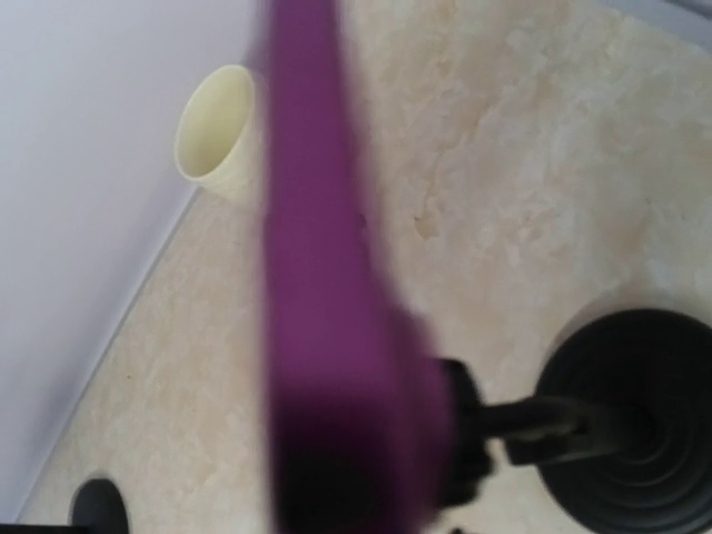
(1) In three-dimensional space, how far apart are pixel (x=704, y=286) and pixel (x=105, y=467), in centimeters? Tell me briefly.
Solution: Measured in 3D, the distance from pixel (x=704, y=286) to pixel (x=105, y=467) is 56 centimeters.
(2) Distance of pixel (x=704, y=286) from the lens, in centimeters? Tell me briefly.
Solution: Looking through the camera, pixel (x=704, y=286) is about 25 centimeters away.
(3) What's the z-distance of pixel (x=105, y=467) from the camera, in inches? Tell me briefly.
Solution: Pixel (x=105, y=467) sits 22 inches from the camera.
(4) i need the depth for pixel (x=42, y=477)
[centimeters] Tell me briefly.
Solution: Looking through the camera, pixel (x=42, y=477) is about 65 centimeters away.
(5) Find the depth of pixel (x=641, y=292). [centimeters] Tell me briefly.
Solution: Pixel (x=641, y=292) appears at a camera distance of 27 centimeters.
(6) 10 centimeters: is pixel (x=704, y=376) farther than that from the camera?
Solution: Yes.
